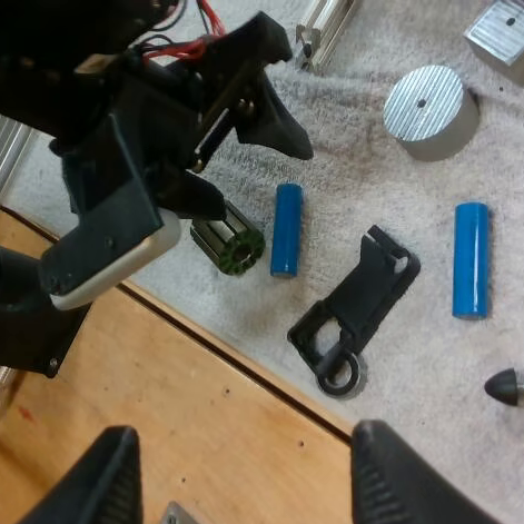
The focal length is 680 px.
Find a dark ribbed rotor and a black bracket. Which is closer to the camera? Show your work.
Dark ribbed rotor: pixel (227, 245), depth ≈ 46.7 cm
Black bracket: pixel (354, 312), depth ≈ 41.4 cm
Compare the depths: 41.4 < 46.7
Closer to the camera: black bracket
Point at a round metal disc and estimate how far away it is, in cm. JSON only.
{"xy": [431, 105], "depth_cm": 40.4}
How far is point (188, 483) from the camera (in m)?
0.473
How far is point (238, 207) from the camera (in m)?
0.516
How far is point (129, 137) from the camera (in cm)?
31.7
